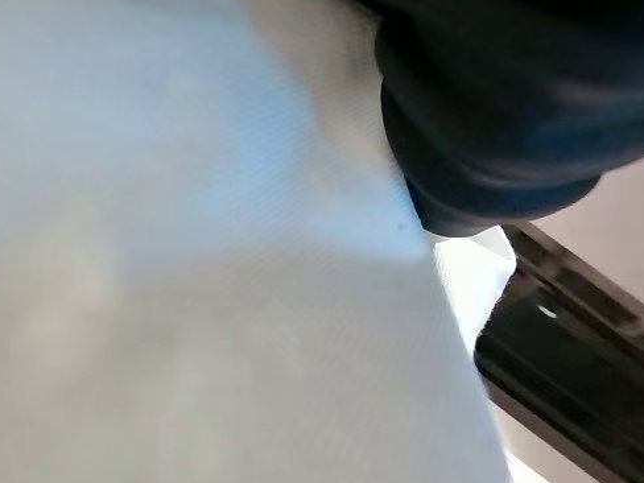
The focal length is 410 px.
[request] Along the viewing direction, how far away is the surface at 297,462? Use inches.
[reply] 2.8 in
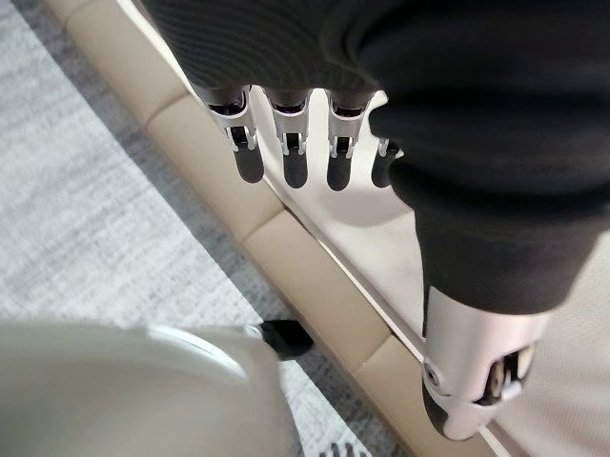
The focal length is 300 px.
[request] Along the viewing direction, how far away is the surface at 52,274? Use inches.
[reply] 22.1 in
